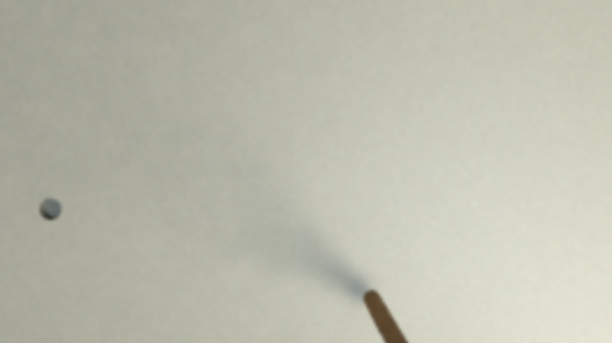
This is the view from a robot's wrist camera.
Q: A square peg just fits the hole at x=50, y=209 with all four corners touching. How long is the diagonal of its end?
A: 5mm
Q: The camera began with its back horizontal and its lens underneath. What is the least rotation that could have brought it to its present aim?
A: 6°
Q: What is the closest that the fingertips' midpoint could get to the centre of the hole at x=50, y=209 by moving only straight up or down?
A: 55mm
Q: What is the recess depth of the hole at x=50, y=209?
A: 5mm
